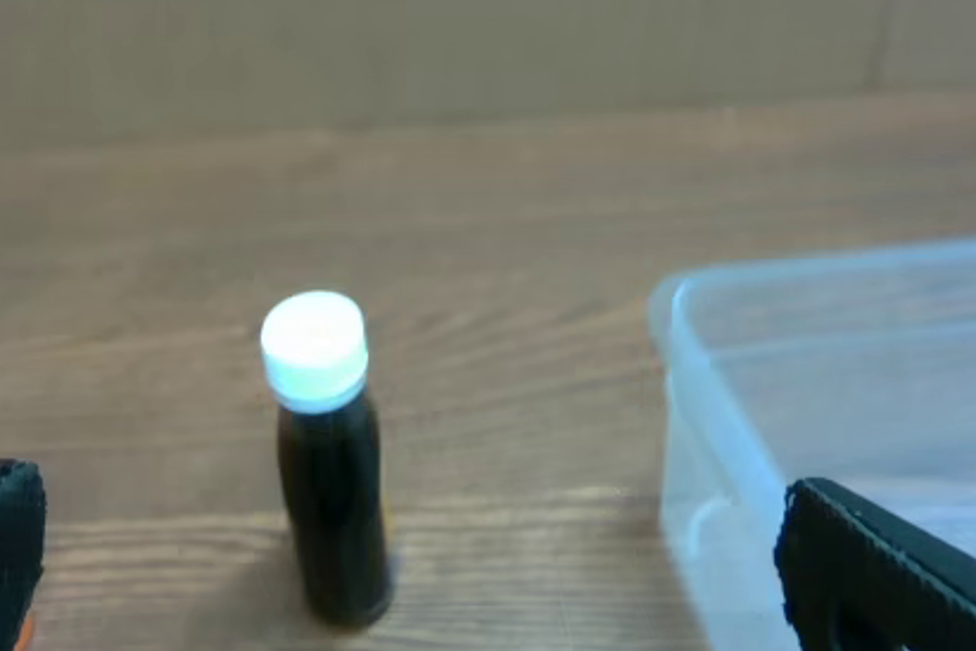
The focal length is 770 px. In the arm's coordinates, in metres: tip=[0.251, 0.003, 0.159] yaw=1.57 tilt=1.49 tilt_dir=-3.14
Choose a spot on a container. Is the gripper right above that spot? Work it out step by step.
Container: at (936, 374)
Going straight down, the gripper lands: below the image
Offset right in the image ≈ 0.190 m
Offset up in the image ≈ 0.152 m
Image right, in the arm's axes = (cos(yaw), sin(yaw)) = (cos(1.57), sin(1.57)) = (0.001, 1.000)
Image up, in the arm's axes = (-sin(yaw), cos(yaw)) = (-1.000, 0.001)
Move = offset right * image right + offset up * image up = 0.190 * (0.001, 1.000) + 0.152 * (-1.000, 0.001) = (-0.152, 0.190) m
Goal = tip + move = (0.251, 0.003) + (-0.152, 0.190) = (0.099, 0.193) m
Length of the move = sqrt((-0.152)^2 + 0.190^2) = 0.243 m
Lined up (within 0.02 m)? 0.243 >= 0.02, so no
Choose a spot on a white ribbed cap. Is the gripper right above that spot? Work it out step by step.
White ribbed cap: at (314, 340)
Going straight down, the gripper lands: below the image
Offset right in the image ≈ -0.029 m
Offset up in the image ≈ 0.104 m
Image right, in the arm's axes = (cos(yaw), sin(yaw)) = (cos(1.57), sin(1.57)) = (0.001, 1.000)
Image up, in the arm's axes = (-sin(yaw), cos(yaw)) = (-1.000, 0.001)
Move = offset right * image right + offset up * image up = -0.029 * (0.001, 1.000) + 0.104 * (-1.000, 0.001) = (-0.104, -0.029) m
Goal = tip + move = (0.251, 0.003) + (-0.104, -0.029) = (0.147, -0.026) m
Length of the move = sqrt((-0.104)^2 + (-0.029)^2) = 0.108 m
Lined up (within 0.02 m)? 0.108 >= 0.02, so no
